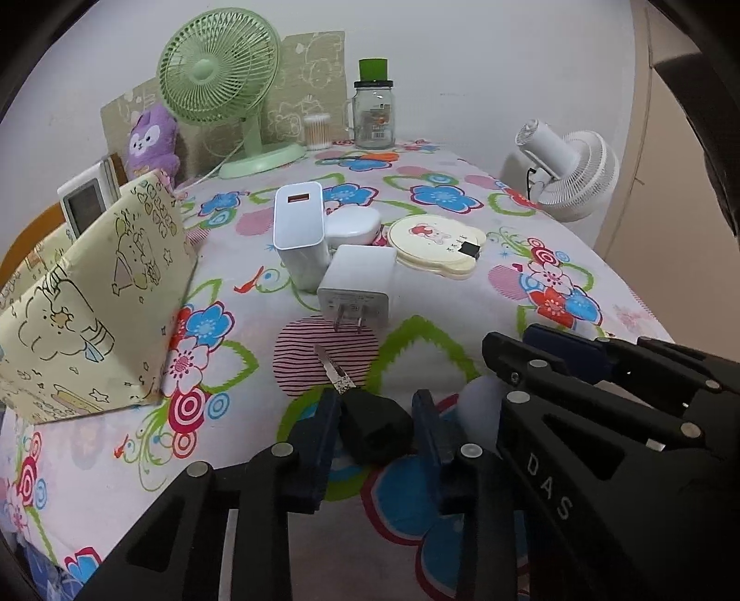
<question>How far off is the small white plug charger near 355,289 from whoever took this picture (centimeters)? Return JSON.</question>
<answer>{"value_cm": 15.0}</answer>
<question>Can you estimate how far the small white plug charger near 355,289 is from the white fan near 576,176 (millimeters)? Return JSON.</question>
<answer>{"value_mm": 685}</answer>
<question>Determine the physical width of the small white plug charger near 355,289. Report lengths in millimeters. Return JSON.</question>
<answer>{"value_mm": 39}</answer>
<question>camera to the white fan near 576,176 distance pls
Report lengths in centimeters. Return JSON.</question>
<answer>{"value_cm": 48.2}</answer>
